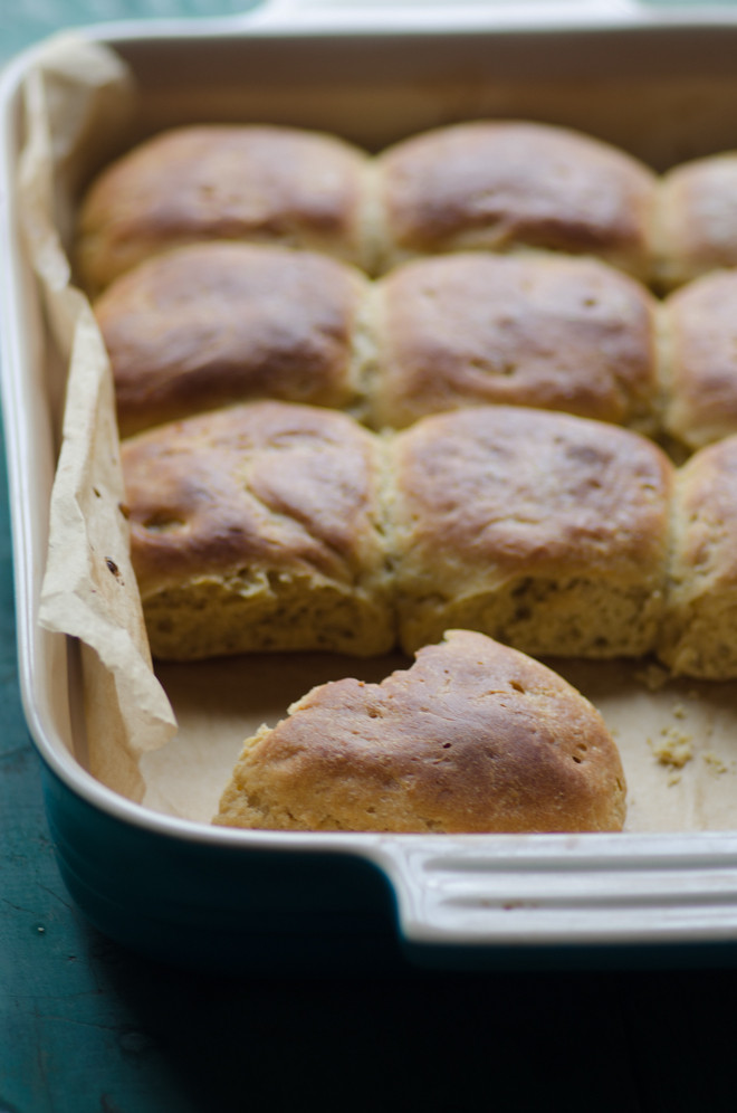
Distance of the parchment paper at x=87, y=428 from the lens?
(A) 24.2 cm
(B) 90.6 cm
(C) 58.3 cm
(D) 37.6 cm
D
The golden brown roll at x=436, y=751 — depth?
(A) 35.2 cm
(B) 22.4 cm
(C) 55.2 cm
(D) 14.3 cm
A
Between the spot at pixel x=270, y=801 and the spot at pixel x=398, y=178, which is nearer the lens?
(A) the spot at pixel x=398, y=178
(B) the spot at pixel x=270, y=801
B
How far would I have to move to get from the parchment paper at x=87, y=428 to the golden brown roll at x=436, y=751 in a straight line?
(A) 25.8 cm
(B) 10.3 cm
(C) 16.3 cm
B
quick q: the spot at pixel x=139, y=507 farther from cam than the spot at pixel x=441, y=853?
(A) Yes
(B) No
A
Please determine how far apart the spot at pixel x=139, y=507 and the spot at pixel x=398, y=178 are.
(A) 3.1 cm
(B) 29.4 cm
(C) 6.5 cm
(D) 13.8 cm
D
